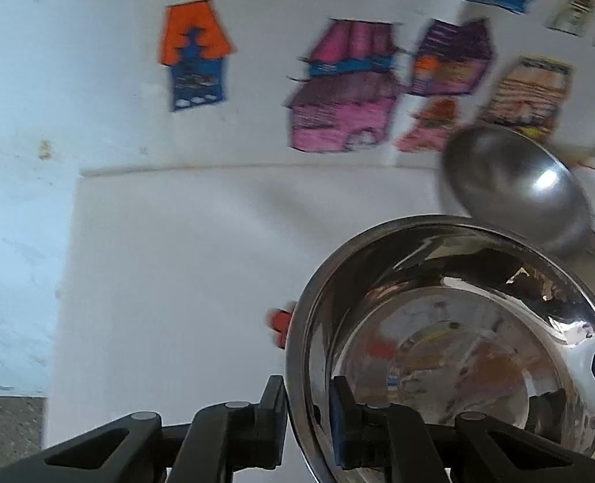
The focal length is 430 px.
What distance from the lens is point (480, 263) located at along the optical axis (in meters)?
0.197

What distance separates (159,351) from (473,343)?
0.170 m

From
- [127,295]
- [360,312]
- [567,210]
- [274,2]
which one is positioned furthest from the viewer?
[567,210]

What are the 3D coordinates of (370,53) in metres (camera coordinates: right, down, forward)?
(0.045, -0.122, 0.255)

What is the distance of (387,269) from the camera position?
0.194m

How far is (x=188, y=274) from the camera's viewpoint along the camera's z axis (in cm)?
26.4

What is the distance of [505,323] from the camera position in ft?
0.616

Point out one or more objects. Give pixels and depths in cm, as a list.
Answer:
- white table (167,256): 27.0 cm

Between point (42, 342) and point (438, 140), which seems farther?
point (42, 342)

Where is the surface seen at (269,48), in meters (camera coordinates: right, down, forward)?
(-0.017, -0.119, 0.245)

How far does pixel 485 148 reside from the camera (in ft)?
0.958

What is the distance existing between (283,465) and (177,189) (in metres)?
0.199

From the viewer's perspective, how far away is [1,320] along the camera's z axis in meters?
0.464

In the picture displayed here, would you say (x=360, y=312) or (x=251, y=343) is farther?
(x=251, y=343)

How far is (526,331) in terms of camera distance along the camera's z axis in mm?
185

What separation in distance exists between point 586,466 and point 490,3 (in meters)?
0.264

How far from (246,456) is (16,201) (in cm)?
32.7

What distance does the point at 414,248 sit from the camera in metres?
0.195
